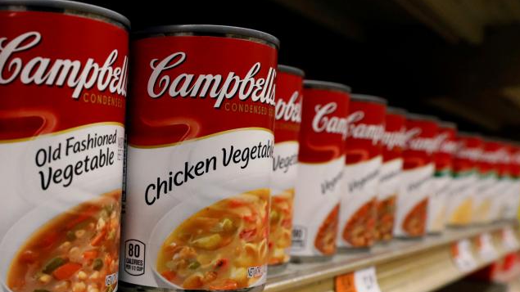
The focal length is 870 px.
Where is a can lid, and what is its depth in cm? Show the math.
Position in the image: (208, 32)
Endpoints: (136, 32), (278, 40)
Span in the image = √((278 - 136)² + (40 - 32)²) = 142 px
Physical span ≈ 6.1 cm
Depth = focal length × physical span / span in the image = 870 × 6.1 / 142 = 37.4 cm
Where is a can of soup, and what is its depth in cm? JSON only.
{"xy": [199, 163], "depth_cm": 37.6}
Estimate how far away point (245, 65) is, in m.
0.381
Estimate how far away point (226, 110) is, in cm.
37.8
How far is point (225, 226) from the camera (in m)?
0.380
